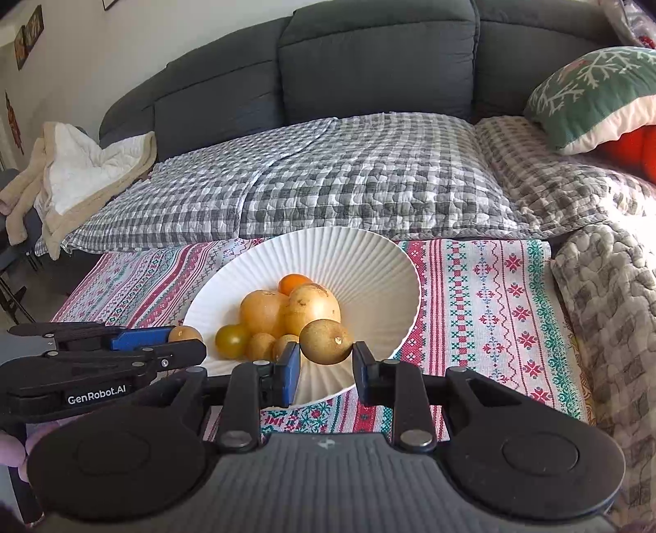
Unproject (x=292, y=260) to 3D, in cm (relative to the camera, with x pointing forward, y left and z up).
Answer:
(32.2, 3.5, 1.9)

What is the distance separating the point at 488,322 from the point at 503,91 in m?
0.657

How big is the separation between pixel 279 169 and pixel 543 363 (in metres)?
0.441

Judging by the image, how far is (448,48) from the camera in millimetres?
544

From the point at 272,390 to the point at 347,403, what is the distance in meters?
0.123

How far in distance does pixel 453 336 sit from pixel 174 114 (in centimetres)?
117.2

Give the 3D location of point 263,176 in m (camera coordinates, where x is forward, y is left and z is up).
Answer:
(0.457, 0.099, 0.161)

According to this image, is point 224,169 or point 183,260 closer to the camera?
point 183,260

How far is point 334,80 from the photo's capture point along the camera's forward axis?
27.58 inches

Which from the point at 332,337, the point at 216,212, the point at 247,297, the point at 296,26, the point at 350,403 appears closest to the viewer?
the point at 332,337

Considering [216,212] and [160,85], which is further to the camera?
[160,85]

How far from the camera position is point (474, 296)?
0.251m

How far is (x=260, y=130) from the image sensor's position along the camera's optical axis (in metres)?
0.856

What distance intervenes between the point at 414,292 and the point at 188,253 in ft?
1.109

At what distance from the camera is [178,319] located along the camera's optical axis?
1.041 ft

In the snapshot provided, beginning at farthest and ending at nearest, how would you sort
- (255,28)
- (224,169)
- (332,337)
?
(255,28) → (224,169) → (332,337)

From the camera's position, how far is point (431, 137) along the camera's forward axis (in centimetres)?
49.9

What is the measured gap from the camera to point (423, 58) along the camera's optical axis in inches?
22.90

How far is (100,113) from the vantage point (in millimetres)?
1172

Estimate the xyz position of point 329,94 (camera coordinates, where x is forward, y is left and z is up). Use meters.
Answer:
(0.730, -0.009, 0.506)

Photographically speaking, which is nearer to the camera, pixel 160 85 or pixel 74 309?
pixel 74 309

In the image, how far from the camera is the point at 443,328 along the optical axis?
0.235m

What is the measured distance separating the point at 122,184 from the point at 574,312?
1.270 meters
